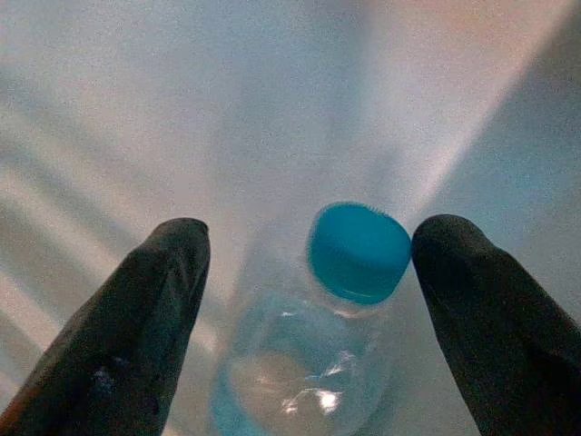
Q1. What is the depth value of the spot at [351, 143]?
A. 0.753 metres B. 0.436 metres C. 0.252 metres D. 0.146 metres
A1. D

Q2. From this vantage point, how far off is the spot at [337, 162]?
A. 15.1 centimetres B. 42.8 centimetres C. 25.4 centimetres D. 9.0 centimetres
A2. A

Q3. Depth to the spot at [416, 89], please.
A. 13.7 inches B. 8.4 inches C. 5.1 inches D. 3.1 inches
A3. C

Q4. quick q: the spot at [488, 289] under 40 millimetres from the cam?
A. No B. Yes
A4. A

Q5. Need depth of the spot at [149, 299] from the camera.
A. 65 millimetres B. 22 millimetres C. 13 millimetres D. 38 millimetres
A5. A

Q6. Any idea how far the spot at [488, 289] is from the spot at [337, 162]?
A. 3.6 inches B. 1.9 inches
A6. A

